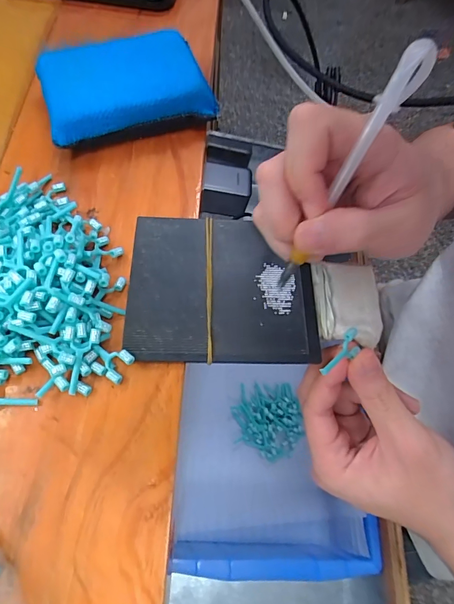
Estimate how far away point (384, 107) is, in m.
0.17
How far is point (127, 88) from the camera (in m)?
0.25
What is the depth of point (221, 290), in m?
0.22
